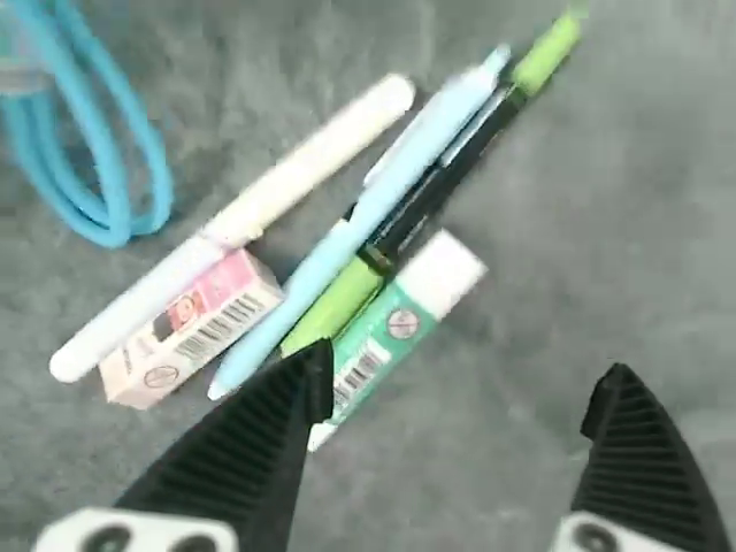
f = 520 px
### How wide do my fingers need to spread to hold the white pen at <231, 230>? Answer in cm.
1.3 centimetres

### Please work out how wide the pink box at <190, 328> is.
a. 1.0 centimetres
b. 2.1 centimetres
b

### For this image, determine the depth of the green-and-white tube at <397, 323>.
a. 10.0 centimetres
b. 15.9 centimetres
b

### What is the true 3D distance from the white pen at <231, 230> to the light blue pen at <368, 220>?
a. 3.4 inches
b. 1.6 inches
b

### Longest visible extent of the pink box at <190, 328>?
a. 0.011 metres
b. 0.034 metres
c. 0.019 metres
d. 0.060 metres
d

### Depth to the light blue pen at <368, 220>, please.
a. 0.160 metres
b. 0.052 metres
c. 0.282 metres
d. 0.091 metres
a

